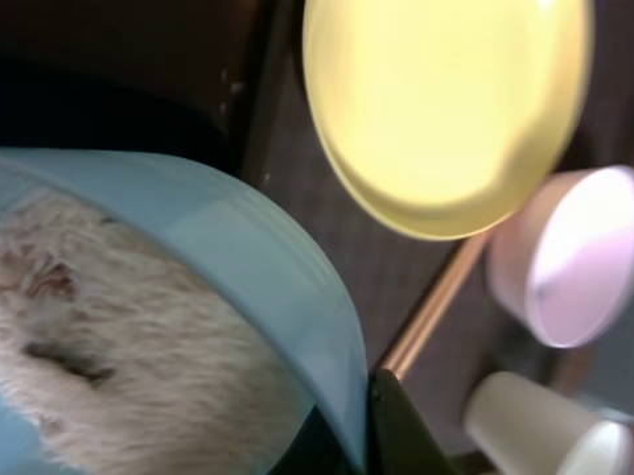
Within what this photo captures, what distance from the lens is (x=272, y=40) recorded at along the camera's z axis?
184mm

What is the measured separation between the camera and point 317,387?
66 mm

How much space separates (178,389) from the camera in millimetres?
114

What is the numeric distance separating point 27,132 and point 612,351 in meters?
0.44

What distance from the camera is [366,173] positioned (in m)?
0.22

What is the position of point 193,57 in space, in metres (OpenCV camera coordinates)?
(-0.049, -0.072, 0.175)

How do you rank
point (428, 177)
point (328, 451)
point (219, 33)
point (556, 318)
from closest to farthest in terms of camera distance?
point (328, 451)
point (219, 33)
point (428, 177)
point (556, 318)

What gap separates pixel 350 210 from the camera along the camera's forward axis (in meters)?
0.23

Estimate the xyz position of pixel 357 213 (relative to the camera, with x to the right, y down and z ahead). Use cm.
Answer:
(2.2, -1.3, 22.7)

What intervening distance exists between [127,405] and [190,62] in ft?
0.42

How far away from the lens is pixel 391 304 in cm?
25.4

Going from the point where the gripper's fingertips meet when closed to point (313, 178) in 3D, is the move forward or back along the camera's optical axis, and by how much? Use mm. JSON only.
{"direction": "forward", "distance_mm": 116}

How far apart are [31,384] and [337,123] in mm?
151

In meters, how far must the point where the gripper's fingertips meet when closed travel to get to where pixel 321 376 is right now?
0.03

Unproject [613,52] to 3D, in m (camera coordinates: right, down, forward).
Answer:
(0.214, -0.134, 0.288)

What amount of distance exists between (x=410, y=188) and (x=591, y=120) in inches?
6.76

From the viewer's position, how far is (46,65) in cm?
15.6

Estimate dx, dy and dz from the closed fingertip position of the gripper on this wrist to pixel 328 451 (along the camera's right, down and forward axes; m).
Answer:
(-0.007, -0.004, -0.036)

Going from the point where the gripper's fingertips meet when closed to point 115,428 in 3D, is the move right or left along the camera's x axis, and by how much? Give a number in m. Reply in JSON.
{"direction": "left", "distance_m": 0.061}

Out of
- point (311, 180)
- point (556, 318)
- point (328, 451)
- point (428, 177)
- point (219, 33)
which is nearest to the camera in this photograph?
point (328, 451)

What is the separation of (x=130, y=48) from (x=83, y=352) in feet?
0.37

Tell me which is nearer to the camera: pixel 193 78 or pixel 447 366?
pixel 193 78

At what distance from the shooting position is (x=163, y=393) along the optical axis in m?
0.12

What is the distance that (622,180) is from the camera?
25.3 centimetres

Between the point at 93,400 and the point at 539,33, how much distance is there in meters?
0.28

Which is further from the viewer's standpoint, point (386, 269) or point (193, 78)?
point (386, 269)

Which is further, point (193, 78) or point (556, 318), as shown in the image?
point (556, 318)
